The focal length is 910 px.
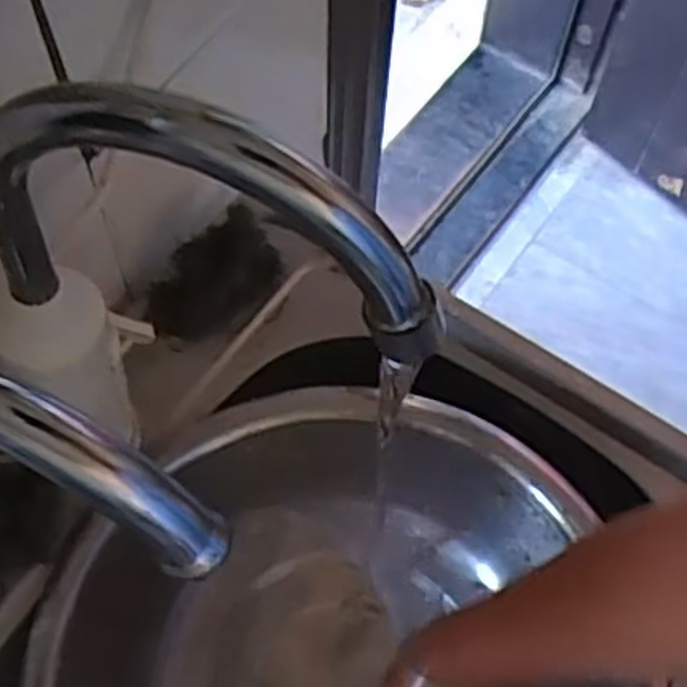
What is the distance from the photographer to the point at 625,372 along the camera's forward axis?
141.5cm

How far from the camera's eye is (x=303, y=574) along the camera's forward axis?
59.5cm

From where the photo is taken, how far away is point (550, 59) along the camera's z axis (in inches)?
65.42

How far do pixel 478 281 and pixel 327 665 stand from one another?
99.9cm

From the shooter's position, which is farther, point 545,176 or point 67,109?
point 545,176

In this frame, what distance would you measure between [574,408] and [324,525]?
0.581 feet

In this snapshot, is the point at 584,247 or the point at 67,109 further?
the point at 584,247

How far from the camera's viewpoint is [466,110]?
1.65 m

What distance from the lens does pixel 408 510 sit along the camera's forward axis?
590 millimetres

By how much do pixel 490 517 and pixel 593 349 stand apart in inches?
36.70

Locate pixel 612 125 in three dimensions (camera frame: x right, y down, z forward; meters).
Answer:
(0.448, -0.362, 1.554)

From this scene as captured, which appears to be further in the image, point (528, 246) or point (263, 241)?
point (528, 246)

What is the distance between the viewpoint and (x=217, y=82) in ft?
2.24

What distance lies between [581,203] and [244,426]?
1.19 m

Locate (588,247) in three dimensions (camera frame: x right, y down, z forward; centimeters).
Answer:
(40.8, -15.8, 154.0)

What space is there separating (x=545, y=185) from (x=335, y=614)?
1.15m

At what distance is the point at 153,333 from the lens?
0.56 metres

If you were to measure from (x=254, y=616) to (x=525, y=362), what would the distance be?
0.24 metres

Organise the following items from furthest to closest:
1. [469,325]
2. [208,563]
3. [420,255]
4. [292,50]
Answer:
[420,255] → [292,50] → [469,325] → [208,563]

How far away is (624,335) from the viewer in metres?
1.45

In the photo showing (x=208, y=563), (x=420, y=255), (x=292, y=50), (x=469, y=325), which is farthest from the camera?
(x=420, y=255)

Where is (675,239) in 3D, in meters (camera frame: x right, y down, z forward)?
(0.552, -0.171, 1.551)

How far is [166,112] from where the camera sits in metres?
0.24
